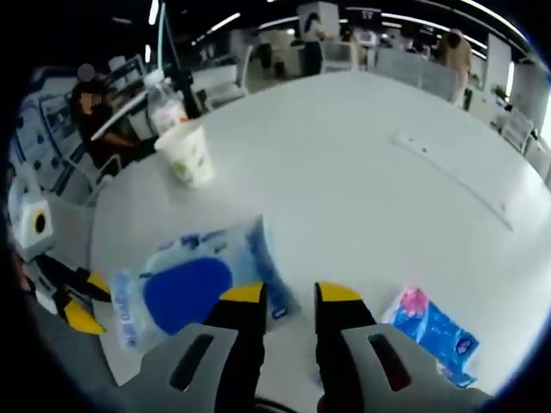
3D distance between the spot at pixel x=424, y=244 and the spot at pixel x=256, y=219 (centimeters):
17.8
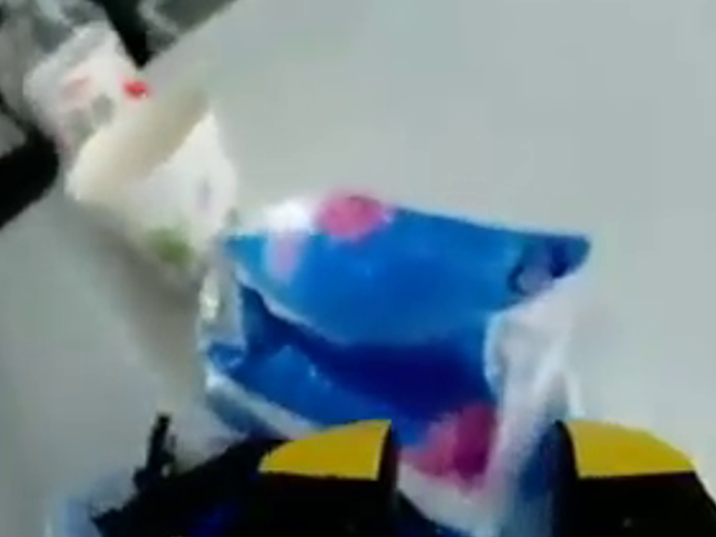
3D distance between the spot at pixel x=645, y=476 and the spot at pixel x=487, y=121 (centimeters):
20.9
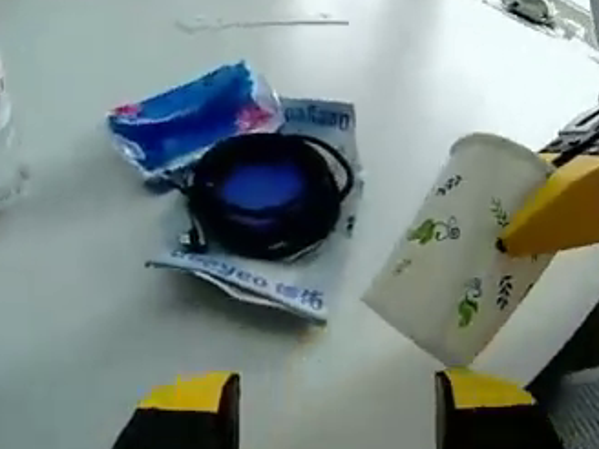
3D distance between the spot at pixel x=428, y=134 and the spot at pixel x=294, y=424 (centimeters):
30.7
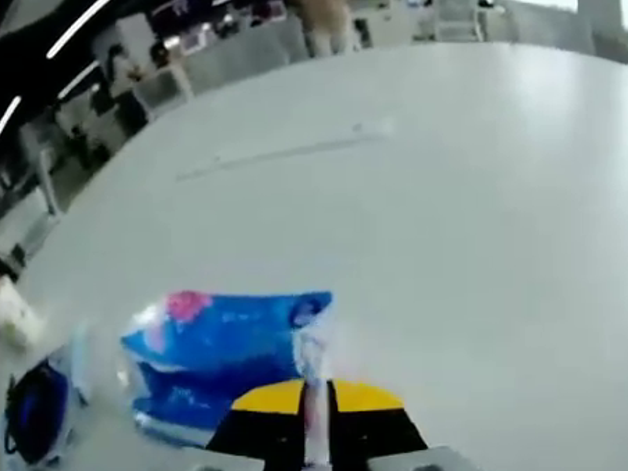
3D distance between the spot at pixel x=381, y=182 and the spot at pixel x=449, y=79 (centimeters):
32.4
